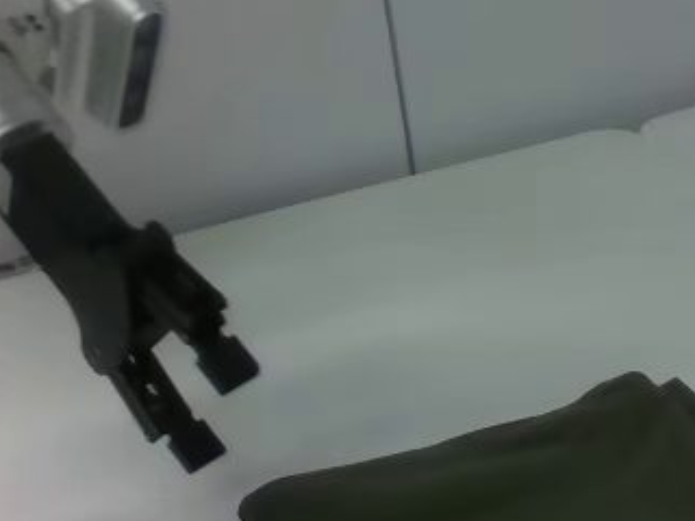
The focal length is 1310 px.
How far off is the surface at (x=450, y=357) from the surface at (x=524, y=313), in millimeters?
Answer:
57 millimeters
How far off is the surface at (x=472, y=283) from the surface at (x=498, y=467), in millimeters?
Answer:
217 millimeters
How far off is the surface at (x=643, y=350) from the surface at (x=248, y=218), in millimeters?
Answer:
352 millimeters
